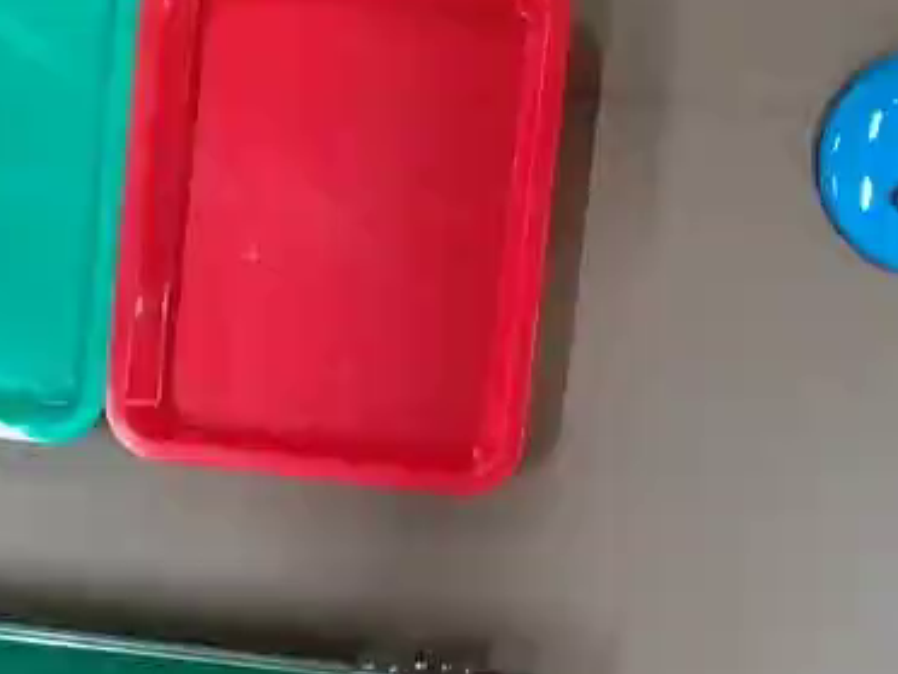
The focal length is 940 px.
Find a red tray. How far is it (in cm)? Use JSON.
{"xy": [353, 97], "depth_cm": 59.6}
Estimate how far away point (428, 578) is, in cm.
61.3
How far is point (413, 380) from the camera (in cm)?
60.3
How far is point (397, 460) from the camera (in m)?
0.59
